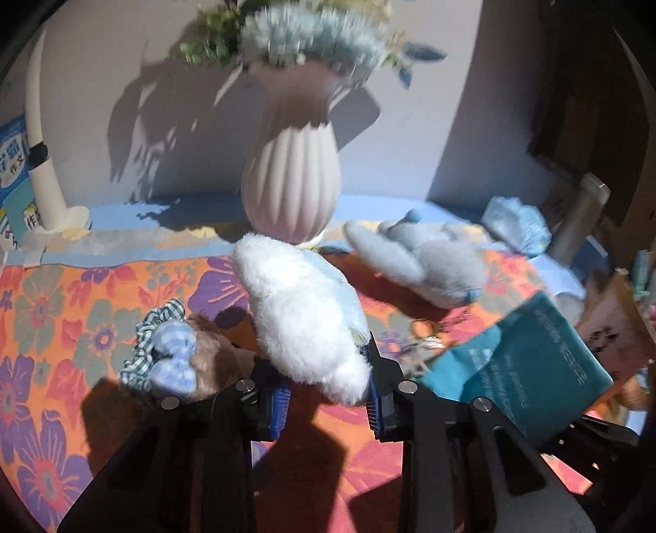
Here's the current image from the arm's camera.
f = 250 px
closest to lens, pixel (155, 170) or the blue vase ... not in the image
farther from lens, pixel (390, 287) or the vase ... pixel (390, 287)
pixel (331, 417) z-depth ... 13.1cm
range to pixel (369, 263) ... 19.3cm
